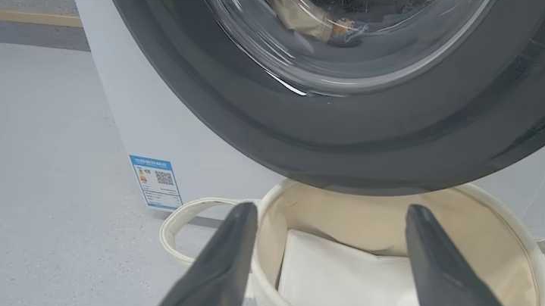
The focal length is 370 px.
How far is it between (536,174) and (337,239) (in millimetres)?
278

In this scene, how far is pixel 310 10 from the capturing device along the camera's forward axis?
458 millimetres

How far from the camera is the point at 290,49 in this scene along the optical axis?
444 mm

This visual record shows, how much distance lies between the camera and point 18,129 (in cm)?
101.3

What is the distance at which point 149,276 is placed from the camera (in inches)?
24.37

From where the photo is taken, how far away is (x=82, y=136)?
0.97 m

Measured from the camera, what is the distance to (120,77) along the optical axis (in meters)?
0.52

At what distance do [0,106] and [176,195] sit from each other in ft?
2.46

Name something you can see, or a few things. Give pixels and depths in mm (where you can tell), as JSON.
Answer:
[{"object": "glass", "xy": [308, 13]}, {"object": "small blue label", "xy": [157, 181], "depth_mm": 638}, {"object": "washing machine door", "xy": [543, 61]}]

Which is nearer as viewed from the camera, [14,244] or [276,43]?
[276,43]

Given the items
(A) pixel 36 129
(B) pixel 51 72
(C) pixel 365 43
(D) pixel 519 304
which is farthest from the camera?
(B) pixel 51 72

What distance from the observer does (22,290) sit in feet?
2.03

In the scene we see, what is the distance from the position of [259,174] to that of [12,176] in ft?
1.94

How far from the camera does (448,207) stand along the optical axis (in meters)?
0.45

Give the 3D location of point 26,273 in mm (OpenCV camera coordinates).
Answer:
(-386, 191, 647)

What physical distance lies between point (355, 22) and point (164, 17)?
0.21m

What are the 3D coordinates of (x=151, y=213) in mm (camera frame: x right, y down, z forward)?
(-219, 115, 736)

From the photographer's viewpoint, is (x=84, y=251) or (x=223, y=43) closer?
(x=223, y=43)
